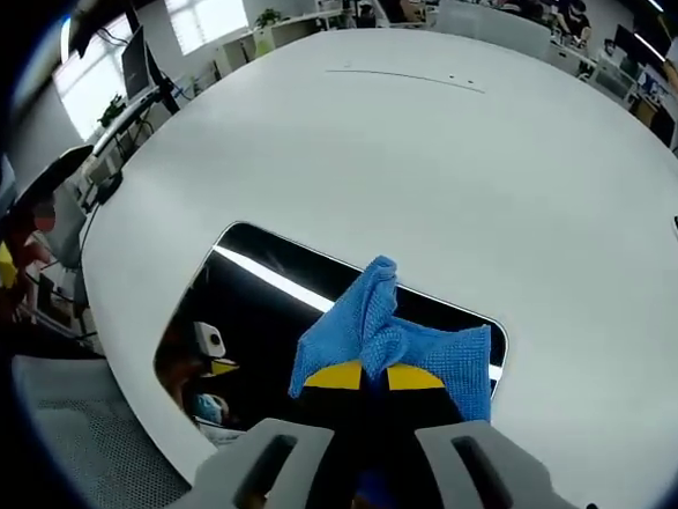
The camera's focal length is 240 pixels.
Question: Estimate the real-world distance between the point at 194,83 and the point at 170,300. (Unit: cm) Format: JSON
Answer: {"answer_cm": 476.2}

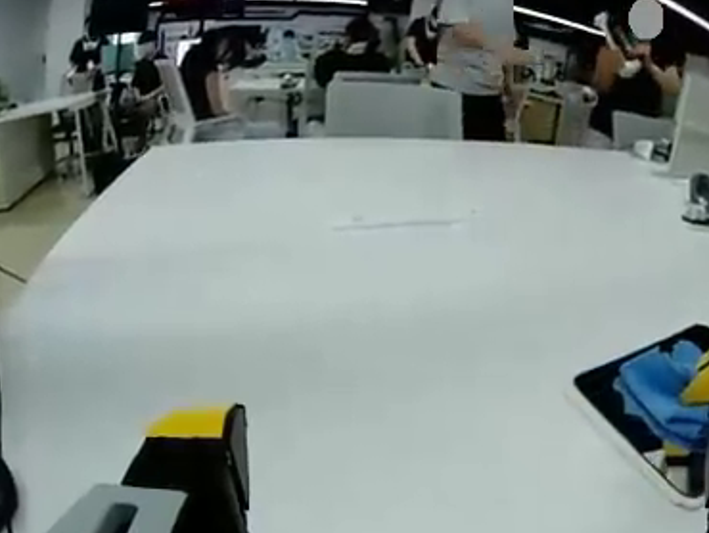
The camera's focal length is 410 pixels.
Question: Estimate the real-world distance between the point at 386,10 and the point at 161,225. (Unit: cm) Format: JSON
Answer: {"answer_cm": 512.5}

